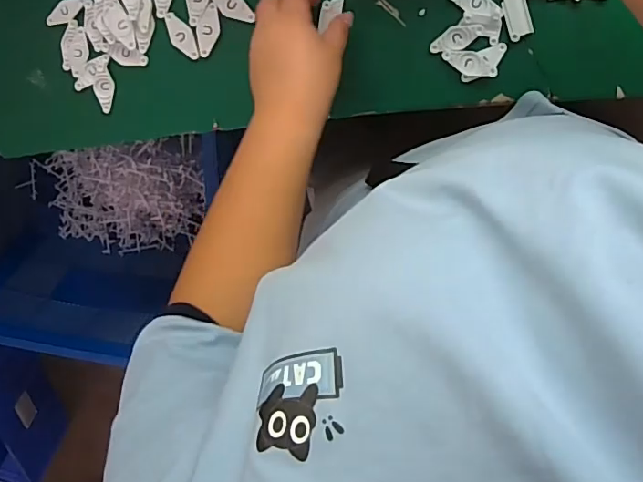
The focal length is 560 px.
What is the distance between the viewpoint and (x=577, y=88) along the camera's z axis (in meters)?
0.513

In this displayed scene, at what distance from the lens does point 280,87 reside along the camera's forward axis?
1.397 feet

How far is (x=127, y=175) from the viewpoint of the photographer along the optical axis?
1.090m

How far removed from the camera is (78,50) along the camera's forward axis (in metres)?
0.535

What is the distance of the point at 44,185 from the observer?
4.895 feet

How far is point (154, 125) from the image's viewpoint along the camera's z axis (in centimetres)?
57.4

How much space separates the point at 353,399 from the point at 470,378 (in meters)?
0.050

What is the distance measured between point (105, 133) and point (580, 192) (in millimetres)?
515

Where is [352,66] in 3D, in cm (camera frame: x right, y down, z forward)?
(2.9, -17.2, 53.6)

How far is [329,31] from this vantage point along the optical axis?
0.455 meters

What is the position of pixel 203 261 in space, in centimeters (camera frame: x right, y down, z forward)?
(-9.0, 1.6, 42.3)

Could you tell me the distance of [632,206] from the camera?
0.643 feet

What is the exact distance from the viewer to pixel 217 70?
1.775 feet

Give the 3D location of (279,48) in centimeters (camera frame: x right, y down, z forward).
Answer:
(-3.6, -15.3, 43.1)
